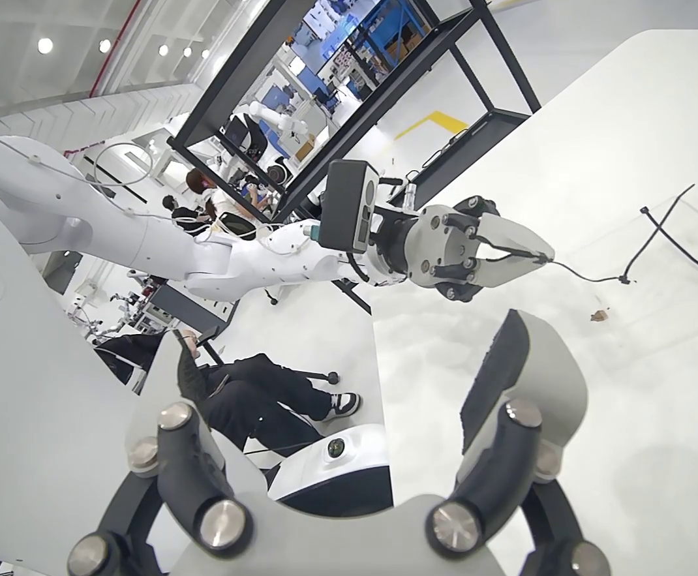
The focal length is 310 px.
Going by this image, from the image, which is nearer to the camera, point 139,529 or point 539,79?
point 139,529

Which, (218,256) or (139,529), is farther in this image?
(218,256)

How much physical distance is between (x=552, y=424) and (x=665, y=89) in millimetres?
514

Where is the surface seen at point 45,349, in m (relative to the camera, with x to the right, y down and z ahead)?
(-0.307, 0.064, 0.303)

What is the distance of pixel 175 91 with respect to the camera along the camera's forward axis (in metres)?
4.787

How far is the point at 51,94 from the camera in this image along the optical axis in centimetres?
353.8

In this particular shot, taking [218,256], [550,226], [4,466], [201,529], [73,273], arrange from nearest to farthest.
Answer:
[201,529]
[4,466]
[550,226]
[218,256]
[73,273]

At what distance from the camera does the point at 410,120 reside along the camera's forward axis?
10.178 ft

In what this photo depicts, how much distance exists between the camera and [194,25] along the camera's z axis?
14.951 feet

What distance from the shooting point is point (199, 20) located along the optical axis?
4.551m

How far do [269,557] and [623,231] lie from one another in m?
0.381

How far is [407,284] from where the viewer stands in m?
0.500

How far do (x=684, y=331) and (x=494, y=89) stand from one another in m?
2.549

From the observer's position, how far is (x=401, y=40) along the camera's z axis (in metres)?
3.533

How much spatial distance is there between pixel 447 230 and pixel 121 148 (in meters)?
5.744

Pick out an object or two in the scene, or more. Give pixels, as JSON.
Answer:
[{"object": "thin black zip tie", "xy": [623, 279]}, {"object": "crossed ties", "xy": [679, 250]}]

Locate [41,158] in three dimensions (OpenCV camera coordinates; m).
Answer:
(-0.419, -0.176, 0.407)

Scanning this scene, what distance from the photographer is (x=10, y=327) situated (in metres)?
0.272
